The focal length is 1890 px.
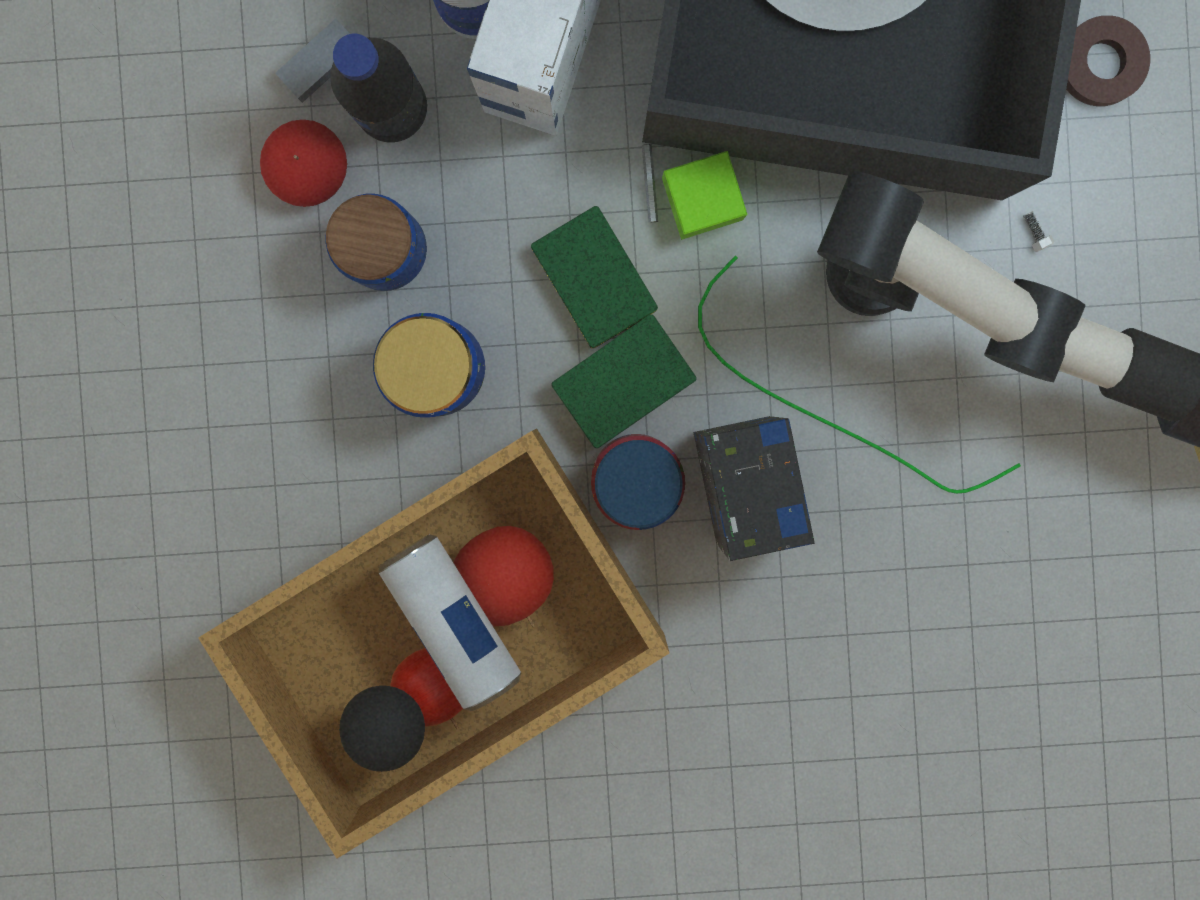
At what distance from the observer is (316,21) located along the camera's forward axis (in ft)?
5.094

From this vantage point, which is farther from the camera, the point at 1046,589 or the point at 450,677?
the point at 1046,589

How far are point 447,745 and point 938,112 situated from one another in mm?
659

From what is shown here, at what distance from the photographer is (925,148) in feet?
4.548

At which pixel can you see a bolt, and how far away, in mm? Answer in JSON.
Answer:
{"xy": [1038, 233], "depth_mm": 1547}

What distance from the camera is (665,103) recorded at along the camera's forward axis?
1.385 m

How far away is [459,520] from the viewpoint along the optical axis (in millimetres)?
1561

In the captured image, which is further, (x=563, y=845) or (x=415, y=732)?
(x=563, y=845)

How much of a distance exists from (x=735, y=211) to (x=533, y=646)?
392mm

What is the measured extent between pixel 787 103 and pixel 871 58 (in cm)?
7.8

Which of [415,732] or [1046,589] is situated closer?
[415,732]

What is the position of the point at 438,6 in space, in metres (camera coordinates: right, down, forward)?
(-0.126, -0.345, 1.475)

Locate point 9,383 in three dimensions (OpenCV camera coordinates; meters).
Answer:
(-0.487, -0.055, 1.561)

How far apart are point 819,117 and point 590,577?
16.61 inches

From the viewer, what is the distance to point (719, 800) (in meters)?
1.571

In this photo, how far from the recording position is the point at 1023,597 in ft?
5.137

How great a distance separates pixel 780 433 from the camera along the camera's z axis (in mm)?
1396

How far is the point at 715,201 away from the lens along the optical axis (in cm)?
150.4

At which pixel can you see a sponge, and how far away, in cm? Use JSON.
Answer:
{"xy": [594, 277], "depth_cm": 153.1}
